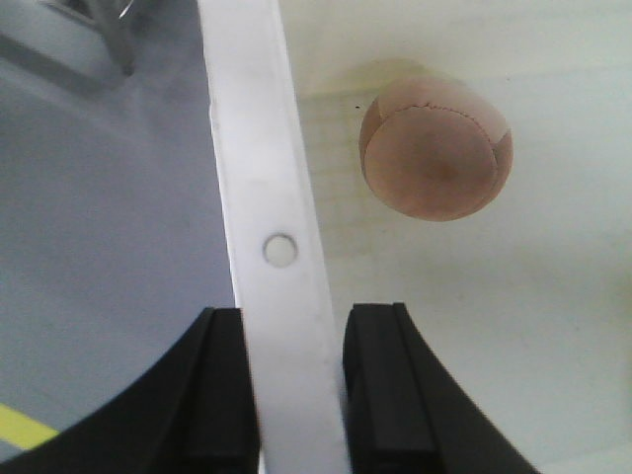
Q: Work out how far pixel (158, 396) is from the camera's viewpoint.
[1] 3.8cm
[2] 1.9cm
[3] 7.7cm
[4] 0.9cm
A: [3]
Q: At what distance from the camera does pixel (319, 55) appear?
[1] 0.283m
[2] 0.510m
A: [1]
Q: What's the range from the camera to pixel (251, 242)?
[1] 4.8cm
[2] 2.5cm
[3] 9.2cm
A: [3]
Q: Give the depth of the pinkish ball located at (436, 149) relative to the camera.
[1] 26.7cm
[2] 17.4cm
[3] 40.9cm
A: [1]
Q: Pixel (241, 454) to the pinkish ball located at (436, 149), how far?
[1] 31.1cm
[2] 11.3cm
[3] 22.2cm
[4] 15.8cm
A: [3]
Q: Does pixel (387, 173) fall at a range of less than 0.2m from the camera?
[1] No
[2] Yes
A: [1]
